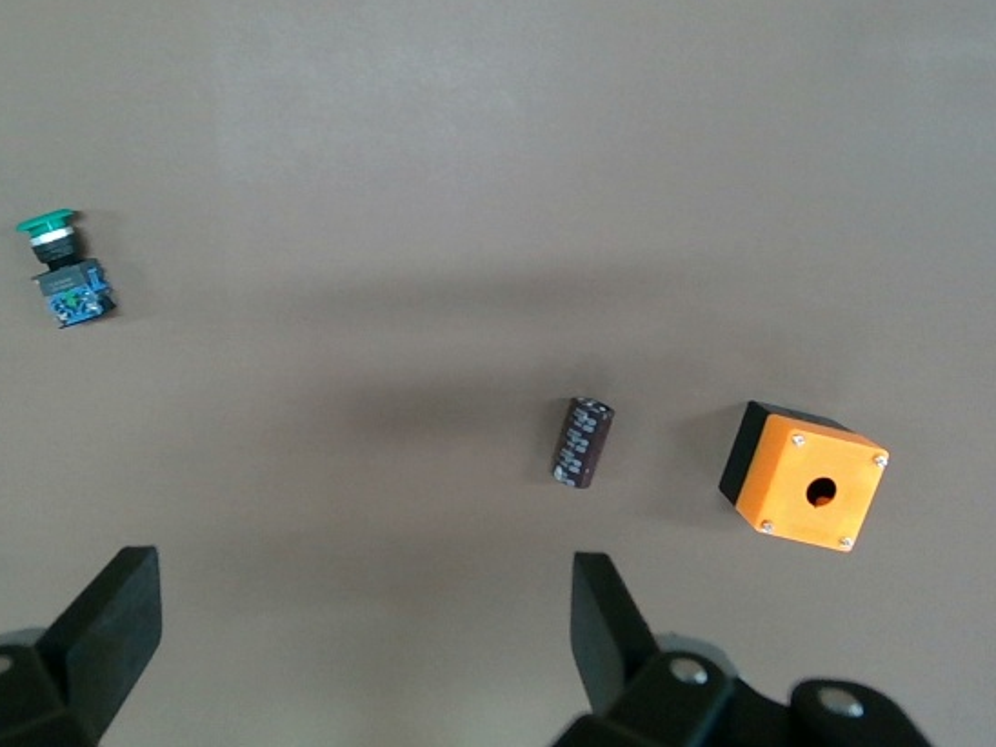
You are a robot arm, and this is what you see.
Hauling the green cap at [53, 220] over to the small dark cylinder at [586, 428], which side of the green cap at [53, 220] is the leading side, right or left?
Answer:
Right.
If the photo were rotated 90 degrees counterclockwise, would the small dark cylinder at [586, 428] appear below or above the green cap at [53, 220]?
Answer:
Above.
